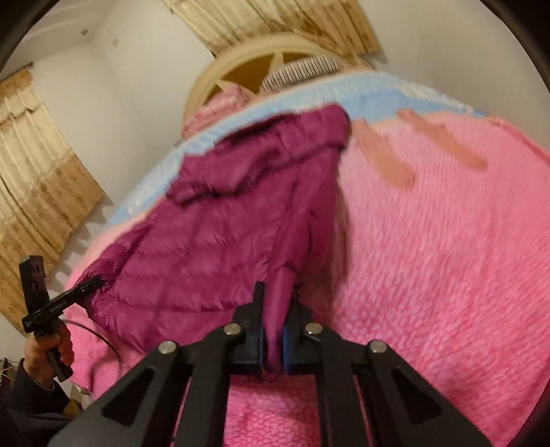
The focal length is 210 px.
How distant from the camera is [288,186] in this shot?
0.248 meters

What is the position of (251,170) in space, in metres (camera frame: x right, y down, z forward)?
(-0.025, -0.091, 0.291)

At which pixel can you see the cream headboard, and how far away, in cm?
[248, 65], 135.7 cm

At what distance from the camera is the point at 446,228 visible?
125 mm

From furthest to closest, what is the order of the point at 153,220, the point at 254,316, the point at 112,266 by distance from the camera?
the point at 153,220
the point at 112,266
the point at 254,316

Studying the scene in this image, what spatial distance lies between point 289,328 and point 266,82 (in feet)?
5.339

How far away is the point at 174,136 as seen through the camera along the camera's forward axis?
2.000 meters

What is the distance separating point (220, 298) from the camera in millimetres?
167

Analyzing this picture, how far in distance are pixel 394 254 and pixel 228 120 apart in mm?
1181

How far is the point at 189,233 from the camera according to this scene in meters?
0.272

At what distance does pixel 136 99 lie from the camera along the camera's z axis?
168.0cm

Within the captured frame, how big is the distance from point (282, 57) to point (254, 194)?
1.725 m

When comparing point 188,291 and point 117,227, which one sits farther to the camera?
point 117,227

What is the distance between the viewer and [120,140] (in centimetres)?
166.0

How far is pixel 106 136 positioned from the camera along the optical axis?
1486mm

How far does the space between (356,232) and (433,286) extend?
82 millimetres

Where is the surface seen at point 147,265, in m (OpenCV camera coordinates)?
(-0.174, 0.044, 0.264)

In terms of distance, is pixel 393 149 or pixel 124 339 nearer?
pixel 124 339
